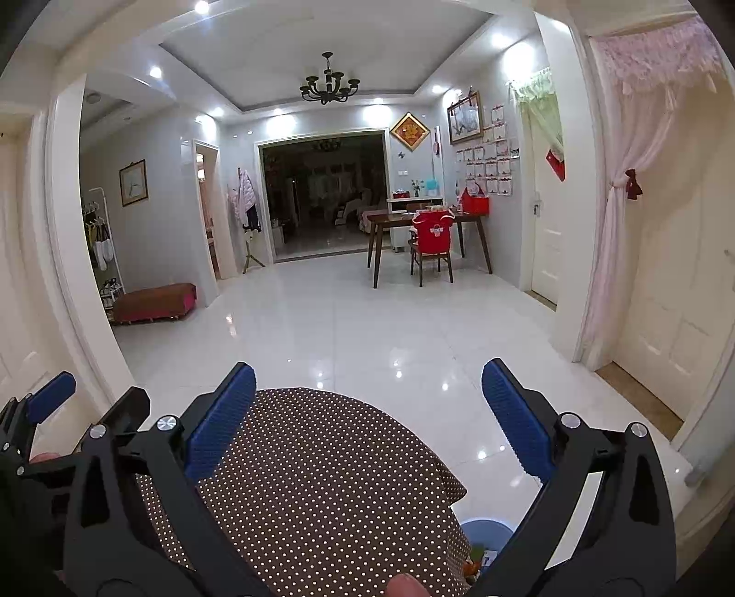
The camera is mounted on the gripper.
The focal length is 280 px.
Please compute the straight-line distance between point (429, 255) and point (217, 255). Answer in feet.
10.4
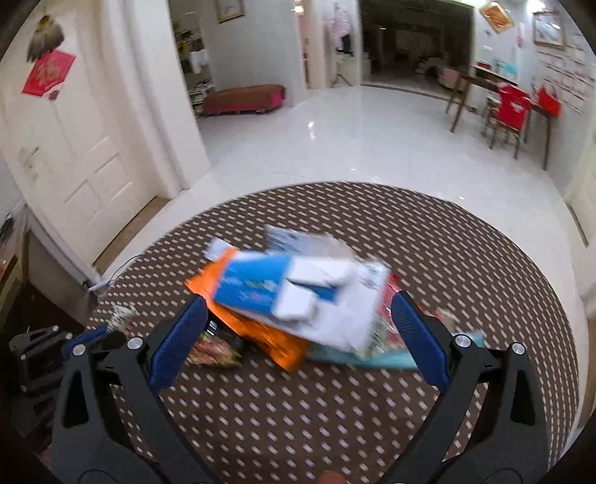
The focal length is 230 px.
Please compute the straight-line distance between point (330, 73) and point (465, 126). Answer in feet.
8.2
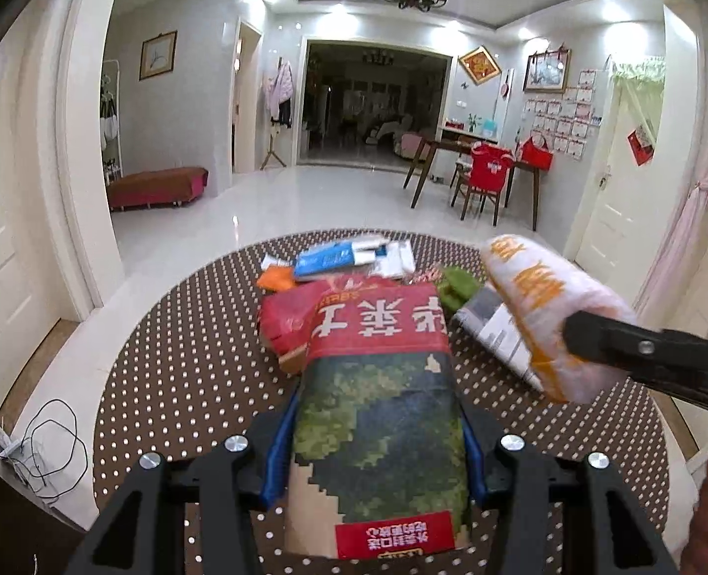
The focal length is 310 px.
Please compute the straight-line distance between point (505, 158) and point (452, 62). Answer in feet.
8.0
